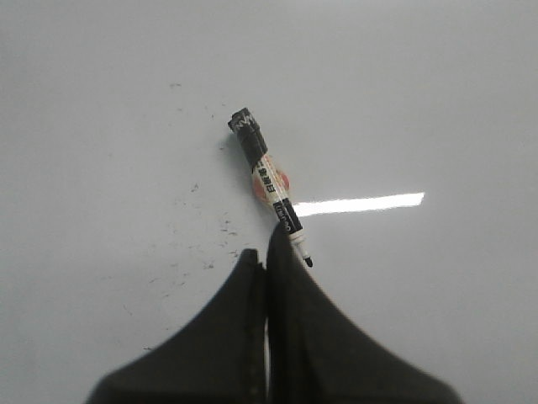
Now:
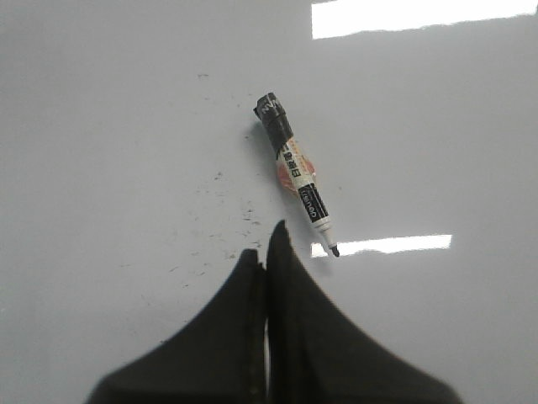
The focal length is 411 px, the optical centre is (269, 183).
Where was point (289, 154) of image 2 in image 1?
[264, 170]
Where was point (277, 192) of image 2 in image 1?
[253, 203]
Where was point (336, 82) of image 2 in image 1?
[309, 91]
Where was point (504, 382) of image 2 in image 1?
[460, 374]
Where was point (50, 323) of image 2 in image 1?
[36, 335]
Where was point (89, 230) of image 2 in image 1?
[68, 244]
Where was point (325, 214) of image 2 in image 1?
[299, 227]
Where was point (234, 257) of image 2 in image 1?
[214, 266]
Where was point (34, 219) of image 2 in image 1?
[12, 234]
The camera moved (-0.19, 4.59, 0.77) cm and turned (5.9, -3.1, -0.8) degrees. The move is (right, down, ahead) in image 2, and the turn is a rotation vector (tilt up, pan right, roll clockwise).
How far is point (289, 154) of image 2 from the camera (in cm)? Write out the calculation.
Same point in image 1: (264, 170)
Lens distortion: small
Without the rotation = (264, 170) rotated by (-5.9, 3.1, 0.8) degrees = (286, 212)
Shift in y = 212 - 154 = 58 px
Pixels from centre = 212 - 183 = 29 px
Depth = (focal length * move down - pixels from centre * move ahead) / shift = (411 * 4.59 - 29 * 0.77) / 58 = (1886.49 - 22.33) / 58 = 1864.16 / 58 = 32.1 cm
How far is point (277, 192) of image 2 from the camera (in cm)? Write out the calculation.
Same point in image 1: (253, 203)
Lens distortion: small
Without the rotation = (253, 203) rotated by (-5.9, 3.1, 0.8) degrees = (275, 246)
Shift in y = 246 - 192 = 54 px
Pixels from centre = 246 - 183 = 63 px
Depth = (focal length * move down - pixels from centre * move ahead) / shift = (411 * 4.59 - 63 * 0.77) / 54 = (1886.49 - 48.51) / 54 = 1837.98 / 54 = 34.0 cm
